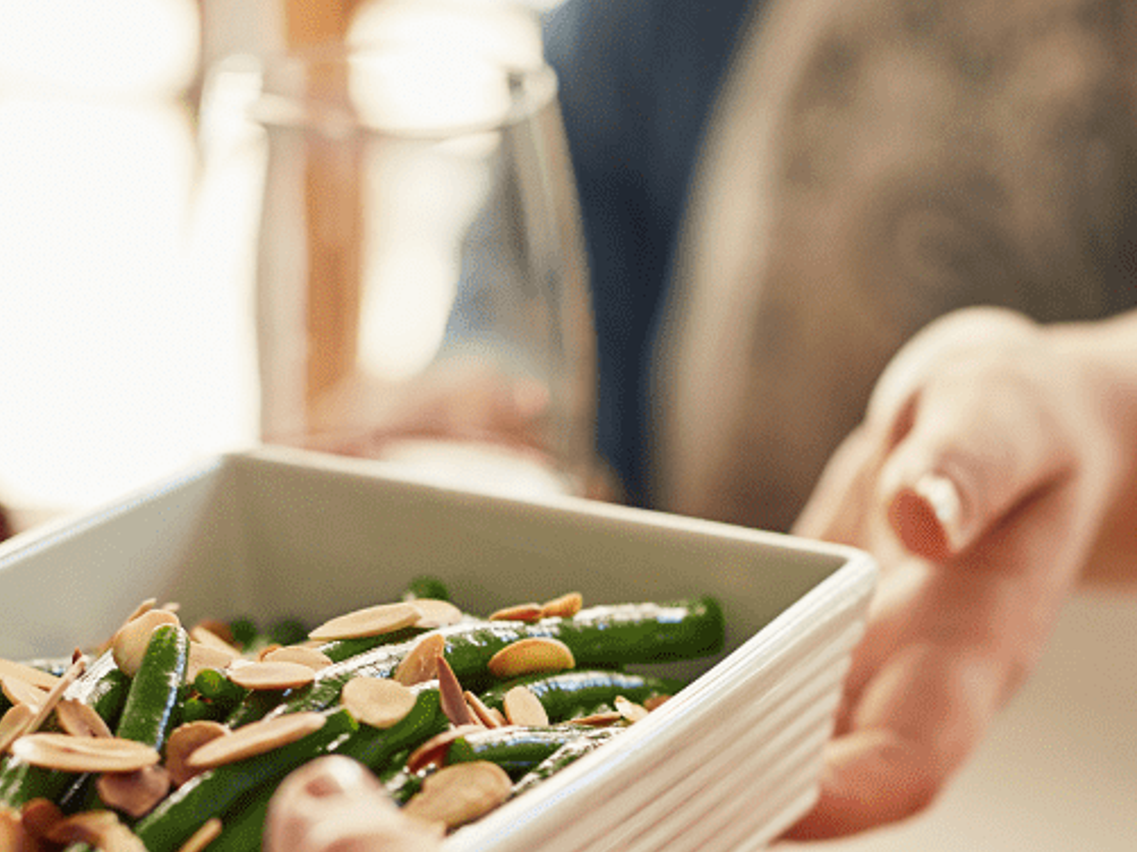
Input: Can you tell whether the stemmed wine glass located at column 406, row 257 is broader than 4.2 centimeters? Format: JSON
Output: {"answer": true}
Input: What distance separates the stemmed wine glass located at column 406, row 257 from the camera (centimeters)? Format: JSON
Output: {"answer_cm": 80.0}
